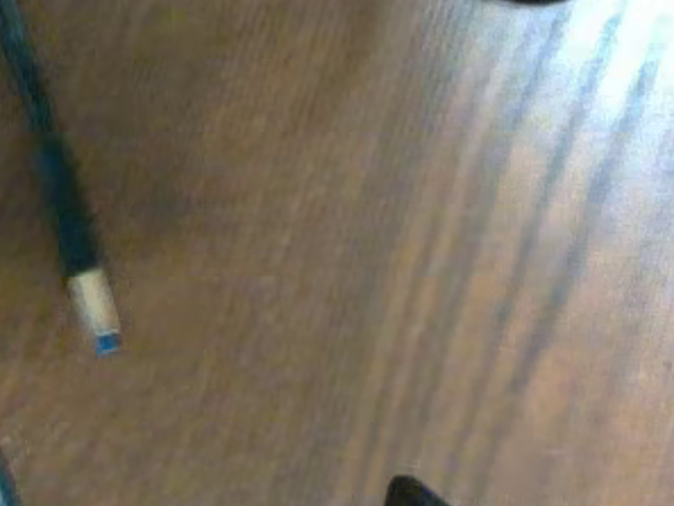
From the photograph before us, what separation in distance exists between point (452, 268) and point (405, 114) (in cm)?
3.3

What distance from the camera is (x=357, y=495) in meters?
0.151

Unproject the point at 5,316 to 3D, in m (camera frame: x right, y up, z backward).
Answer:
(-0.066, -0.013, -0.138)

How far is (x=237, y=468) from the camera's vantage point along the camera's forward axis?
14.6 cm

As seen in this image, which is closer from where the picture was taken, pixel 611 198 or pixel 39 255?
pixel 39 255

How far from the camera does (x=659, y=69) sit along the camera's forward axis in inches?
6.62

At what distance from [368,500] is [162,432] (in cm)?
4.4

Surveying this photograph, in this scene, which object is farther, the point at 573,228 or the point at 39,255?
the point at 573,228

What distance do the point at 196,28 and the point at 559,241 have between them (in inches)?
3.41

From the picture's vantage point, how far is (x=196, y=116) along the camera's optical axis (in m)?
0.148

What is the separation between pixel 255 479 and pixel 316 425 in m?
0.016

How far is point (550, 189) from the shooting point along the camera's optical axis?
0.532ft

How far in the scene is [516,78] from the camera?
162 mm

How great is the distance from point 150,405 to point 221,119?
0.195 ft

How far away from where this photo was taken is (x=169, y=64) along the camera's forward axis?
147 mm

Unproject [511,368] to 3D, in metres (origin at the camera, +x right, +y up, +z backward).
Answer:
(0.034, -0.024, -0.159)

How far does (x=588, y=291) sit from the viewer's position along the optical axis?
0.163 meters

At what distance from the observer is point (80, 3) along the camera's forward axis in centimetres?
14.4

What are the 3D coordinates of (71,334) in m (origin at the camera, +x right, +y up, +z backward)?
(-0.053, -0.016, -0.141)
